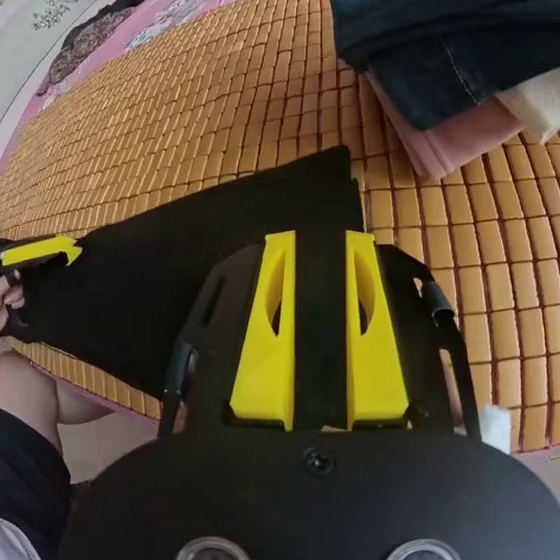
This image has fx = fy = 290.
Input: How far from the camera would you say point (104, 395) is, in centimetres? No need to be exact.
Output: approximately 39 centimetres
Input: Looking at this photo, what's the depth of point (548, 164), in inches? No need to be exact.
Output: approximately 8 inches
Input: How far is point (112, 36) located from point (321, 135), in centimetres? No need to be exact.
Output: approximately 138 centimetres
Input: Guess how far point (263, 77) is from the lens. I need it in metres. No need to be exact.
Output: approximately 0.42 metres
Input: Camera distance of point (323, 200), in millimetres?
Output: approximately 311 millimetres
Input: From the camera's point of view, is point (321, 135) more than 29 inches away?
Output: no
